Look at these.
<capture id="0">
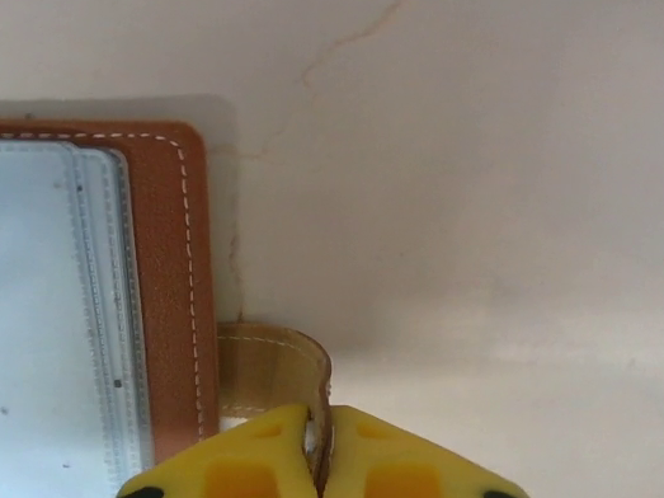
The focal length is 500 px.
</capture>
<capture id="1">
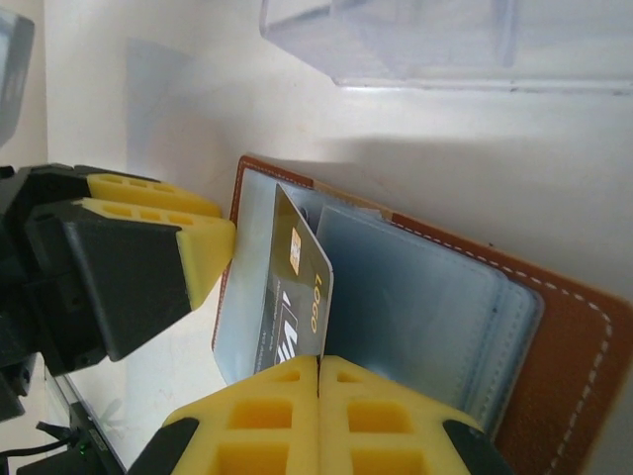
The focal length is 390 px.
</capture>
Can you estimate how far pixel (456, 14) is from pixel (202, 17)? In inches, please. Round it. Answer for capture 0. ~2 in
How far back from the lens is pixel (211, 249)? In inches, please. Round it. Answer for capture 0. Maybe 4 in.
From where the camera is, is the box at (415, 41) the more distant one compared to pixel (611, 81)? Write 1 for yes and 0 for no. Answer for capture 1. 1
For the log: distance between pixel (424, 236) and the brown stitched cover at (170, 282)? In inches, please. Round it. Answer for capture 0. I get 2 in.
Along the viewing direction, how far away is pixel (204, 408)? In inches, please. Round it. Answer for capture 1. 3 in or so.
